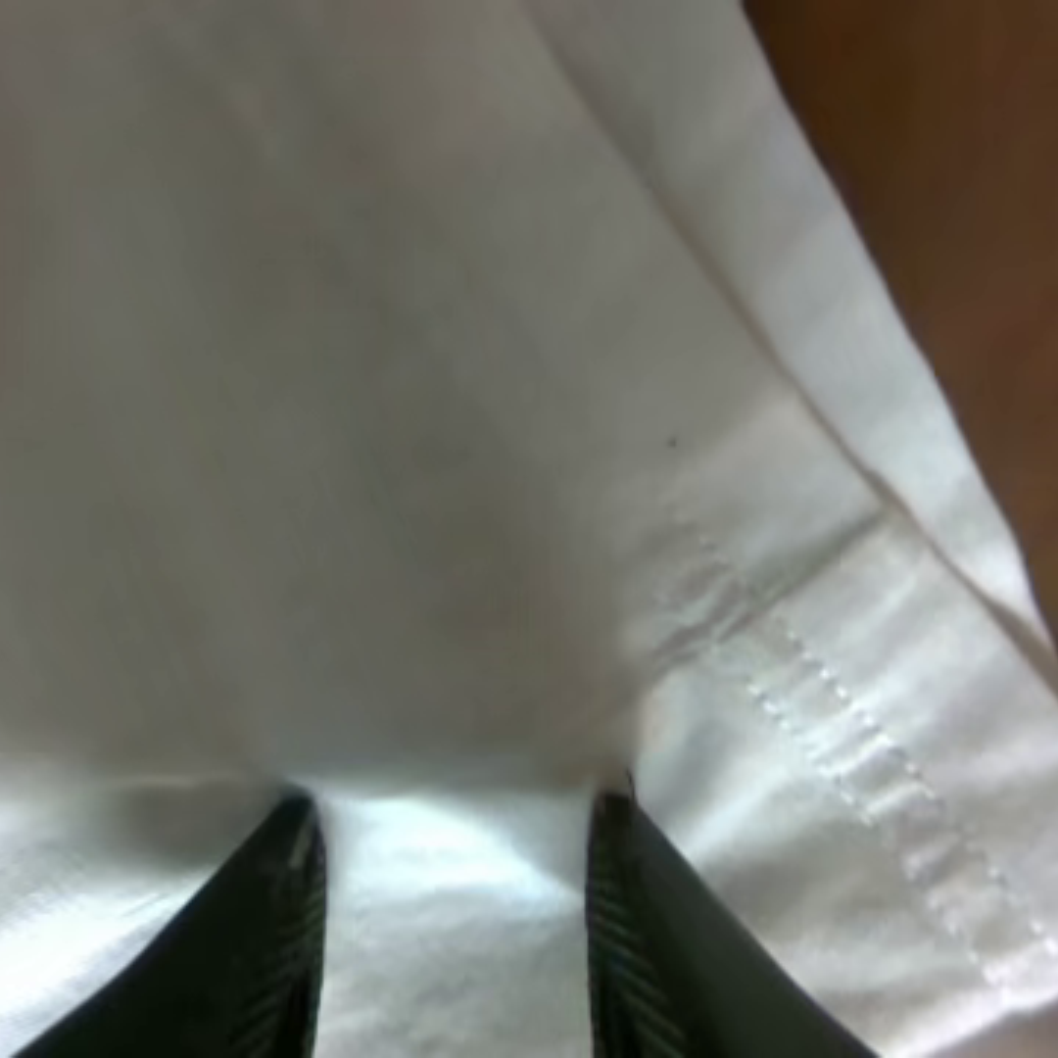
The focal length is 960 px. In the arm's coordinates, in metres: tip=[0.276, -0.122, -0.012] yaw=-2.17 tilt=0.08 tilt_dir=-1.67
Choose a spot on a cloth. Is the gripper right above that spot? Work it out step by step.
Cloth: pixel (233, 398)
Going straight down, the gripper lands at: (452, 853)
Offset right in the picture ≈ -0.017 m
Offset up in the picture ≈ 0.049 m
Picture right, in the arm's axes = (cos(yaw), sin(yaw)) = (cos(-2.17), sin(-2.17)) = (-0.564, -0.826)
Picture up, in the arm's axes = (-sin(yaw), cos(yaw)) = (0.826, -0.564)
Move = offset right × picture right + offset up × picture up = -0.017 × (-0.564, -0.826) + 0.049 × (0.826, -0.564) = (0.050, -0.014) m
New position = tip + move = (0.276, -0.122) + (0.050, -0.014) = (0.326, -0.136) m
Length of the move = √(0.050² + (-0.014)²) = 0.052 m
Lined up (within 0.02 m)? 0.052 ≥ 0.02, so no
